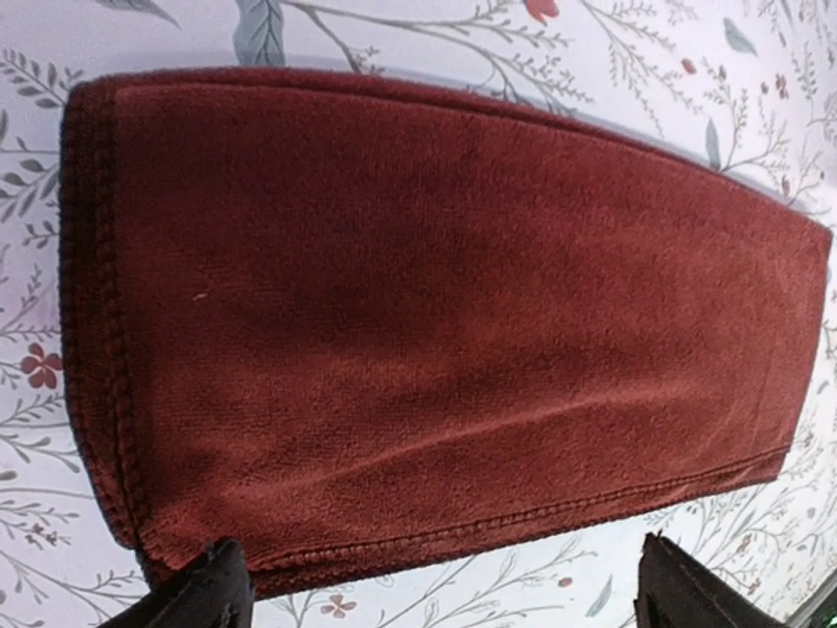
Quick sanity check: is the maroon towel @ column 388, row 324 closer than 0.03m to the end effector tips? nope
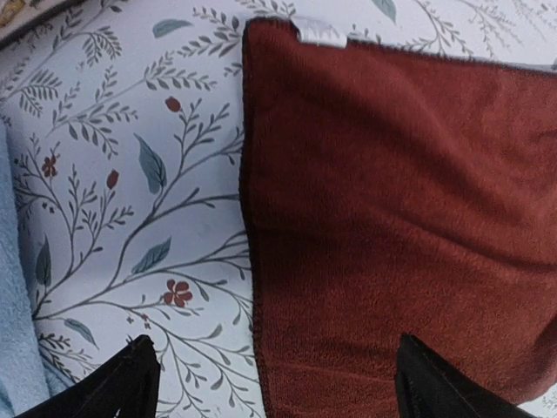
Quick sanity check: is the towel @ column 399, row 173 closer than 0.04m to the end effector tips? nope
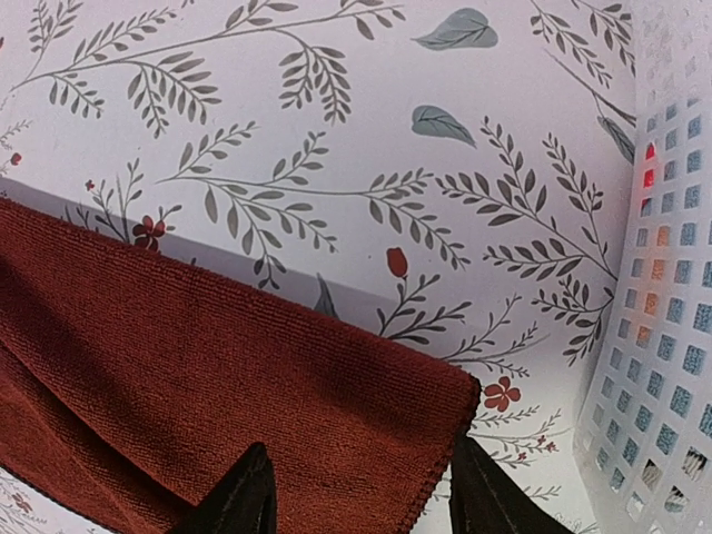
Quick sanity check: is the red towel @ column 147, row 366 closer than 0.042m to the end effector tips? nope
